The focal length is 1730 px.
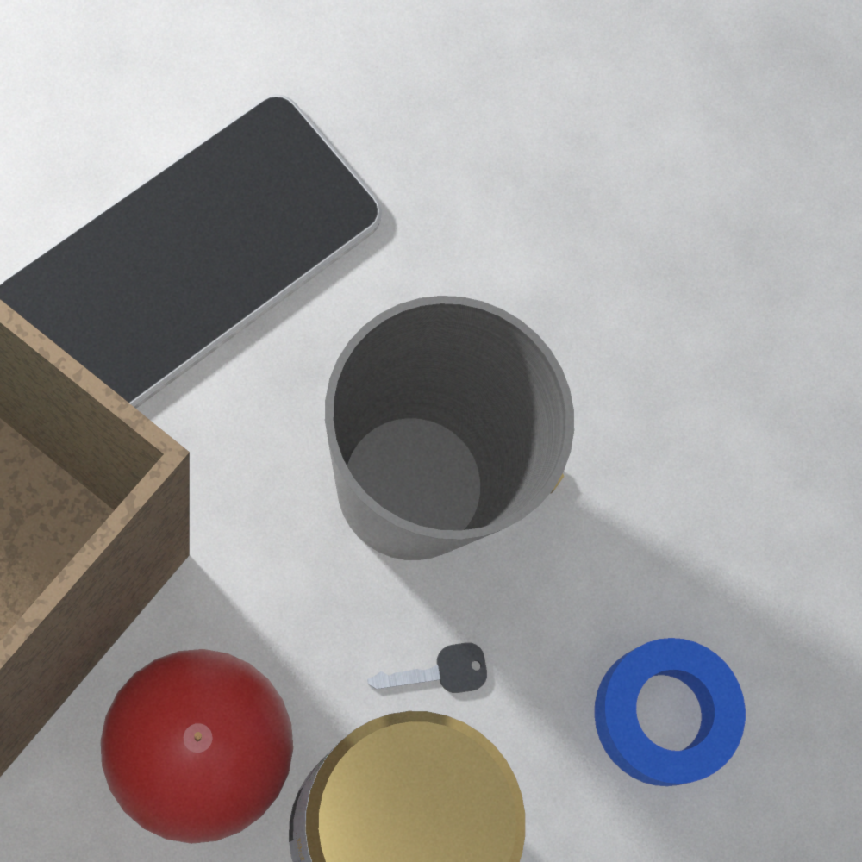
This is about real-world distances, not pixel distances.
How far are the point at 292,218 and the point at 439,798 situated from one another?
269 millimetres

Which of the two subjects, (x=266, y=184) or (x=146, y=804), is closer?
(x=146, y=804)

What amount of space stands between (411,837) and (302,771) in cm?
11.7

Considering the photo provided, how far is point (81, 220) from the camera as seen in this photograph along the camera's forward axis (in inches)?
28.58

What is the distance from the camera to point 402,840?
570mm

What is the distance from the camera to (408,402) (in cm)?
70.2

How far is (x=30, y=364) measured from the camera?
21.98 inches

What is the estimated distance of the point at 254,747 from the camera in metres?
0.620

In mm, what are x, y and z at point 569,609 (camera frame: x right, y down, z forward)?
(57, 73, 711)

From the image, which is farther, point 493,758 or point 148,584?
point 148,584

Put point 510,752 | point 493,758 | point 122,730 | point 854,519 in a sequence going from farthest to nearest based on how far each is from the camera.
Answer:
point 854,519 > point 510,752 > point 122,730 > point 493,758

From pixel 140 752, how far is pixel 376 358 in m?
0.166

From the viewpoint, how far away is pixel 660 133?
0.772 m

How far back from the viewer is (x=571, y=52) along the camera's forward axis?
2.549 ft

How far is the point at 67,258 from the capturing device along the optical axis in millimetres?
712

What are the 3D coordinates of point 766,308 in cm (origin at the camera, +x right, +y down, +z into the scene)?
(14.7, -5.4, 75.7)

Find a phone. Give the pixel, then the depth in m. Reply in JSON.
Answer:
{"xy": [196, 250], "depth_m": 0.721}
